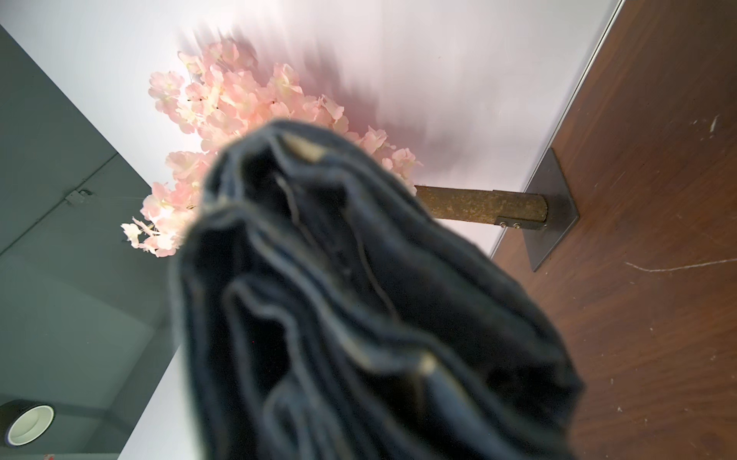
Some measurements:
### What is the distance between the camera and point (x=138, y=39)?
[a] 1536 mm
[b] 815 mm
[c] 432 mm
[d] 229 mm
c

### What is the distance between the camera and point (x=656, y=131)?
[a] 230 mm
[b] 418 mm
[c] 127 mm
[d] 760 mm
a

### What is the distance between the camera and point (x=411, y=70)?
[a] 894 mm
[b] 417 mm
b

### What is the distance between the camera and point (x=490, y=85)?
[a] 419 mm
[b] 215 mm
a

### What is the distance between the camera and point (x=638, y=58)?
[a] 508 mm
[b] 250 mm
b

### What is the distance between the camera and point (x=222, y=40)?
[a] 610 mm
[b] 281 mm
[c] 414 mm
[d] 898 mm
c

